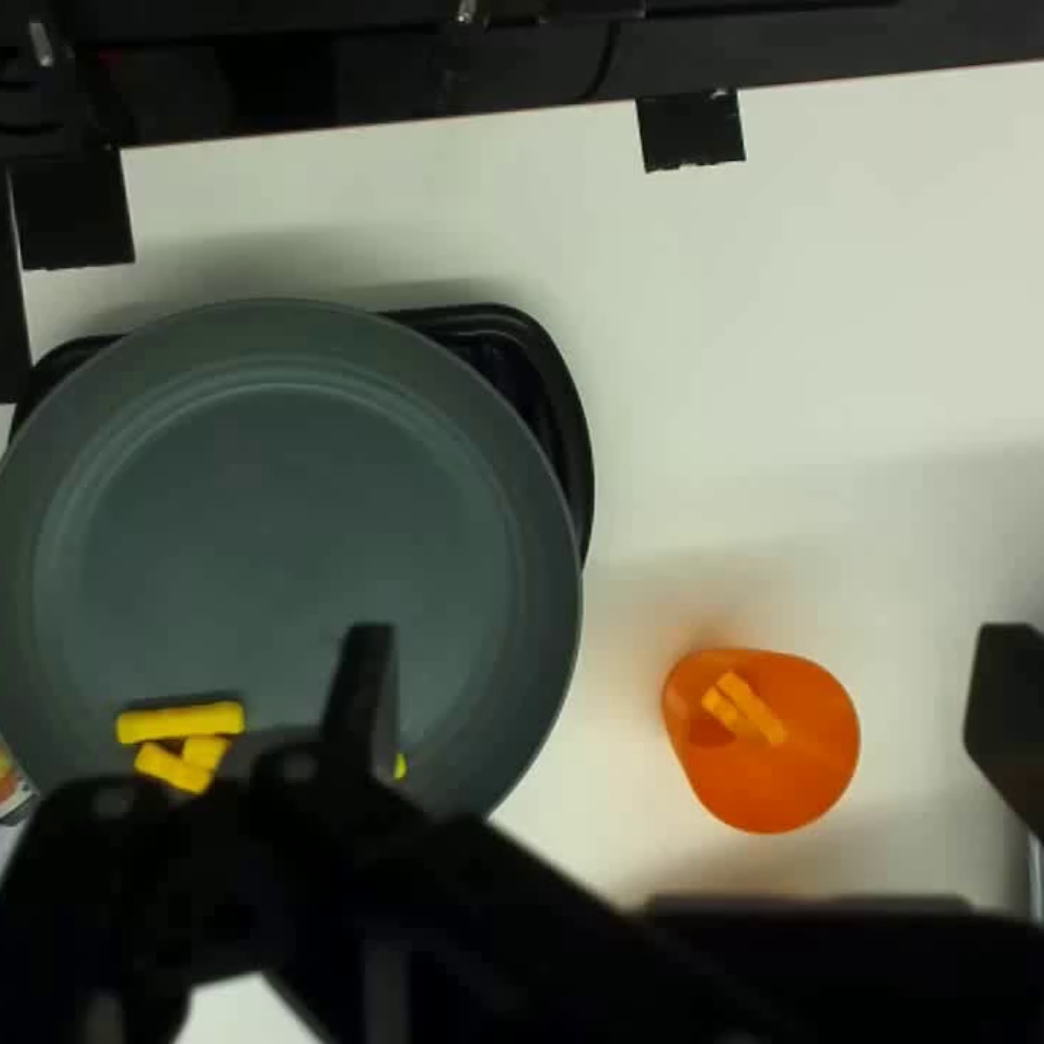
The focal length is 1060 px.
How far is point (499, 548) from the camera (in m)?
0.478
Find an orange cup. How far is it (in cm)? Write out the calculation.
Location: (756, 705)
Edges: (670, 740), (859, 740)
Size in the image = 859 - 670 = 189 px
Real size ≈ 7.7 cm
Distance from the camera = focal length * real size / size in the image = 1060 * 7.7 / 189 = 43.2 cm
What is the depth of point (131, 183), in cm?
47.6
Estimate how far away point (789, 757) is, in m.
0.444
